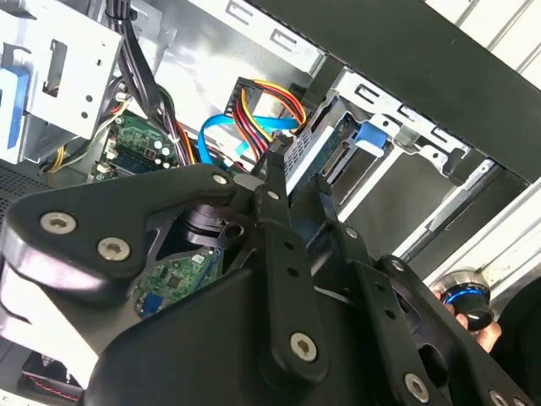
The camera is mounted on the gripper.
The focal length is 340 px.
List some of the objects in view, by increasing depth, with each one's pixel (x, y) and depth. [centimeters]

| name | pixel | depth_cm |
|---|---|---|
| multicolored power cable | [275, 90] | 21.5 |
| black cable bundle | [159, 107] | 25.8 |
| green circuit board | [138, 137] | 33.8 |
| green circuit board | [160, 287] | 44.7 |

